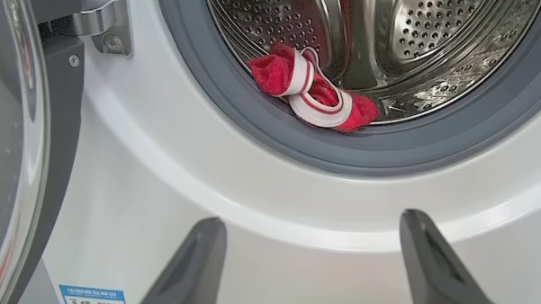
How do the point at (60, 93) and the point at (351, 22) compare, which is closer to the camera? Answer in JSON. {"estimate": "point at (60, 93)"}
Range to the point at (89, 76), in centimeters? Answer in JSON. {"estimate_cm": 33.4}
Give me the range from the camera to the point at (180, 10). (in centimeters) Answer in JSON. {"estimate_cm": 30.6}
How much more remote from the camera is the point at (374, 19) than the point at (303, 225), in centimeters? Answer in JSON. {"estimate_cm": 17.9}
distance camera the point at (133, 211)
(in centimeters) Answer in JSON. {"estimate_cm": 39.7}
For the log: distance between the point at (133, 211) and the point at (303, 225), in centimeters? Answer in JSON. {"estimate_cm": 15.0}
